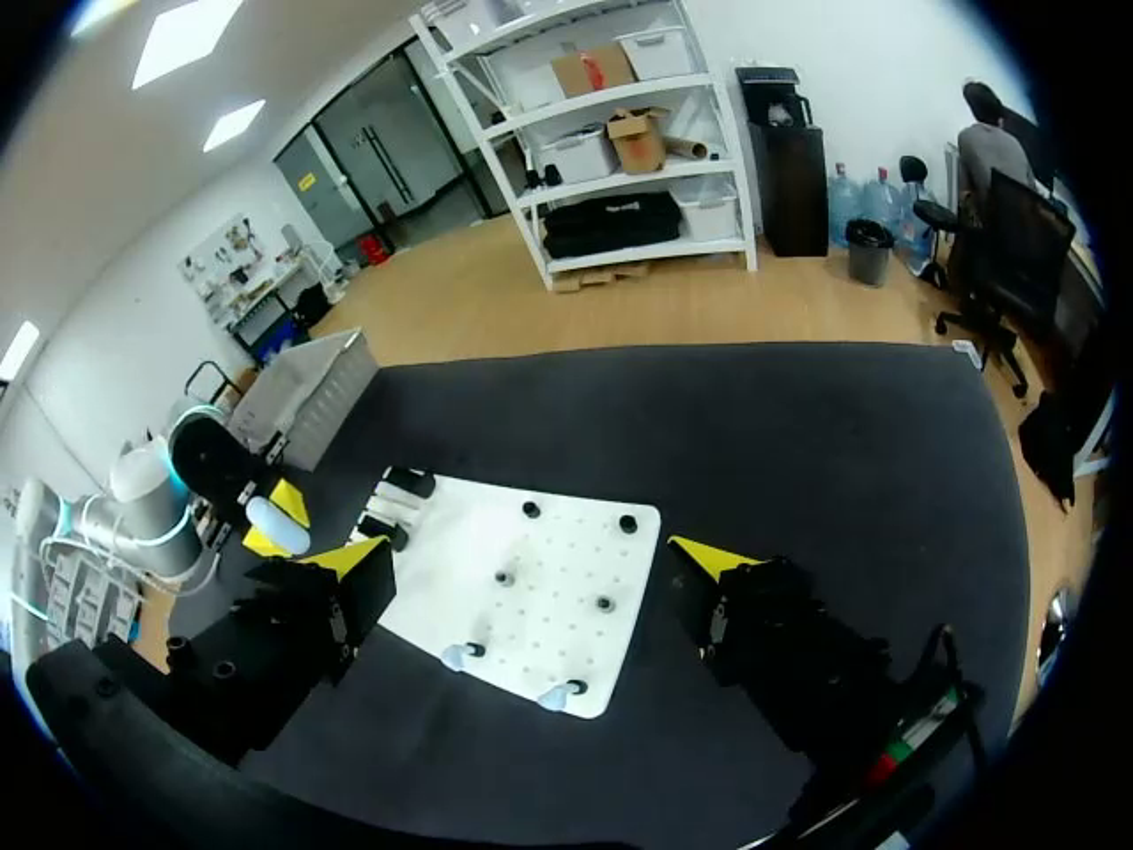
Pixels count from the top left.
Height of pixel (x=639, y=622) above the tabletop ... 0.0 inches
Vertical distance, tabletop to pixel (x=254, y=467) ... 5.4 inches
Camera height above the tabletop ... 10.3 inches
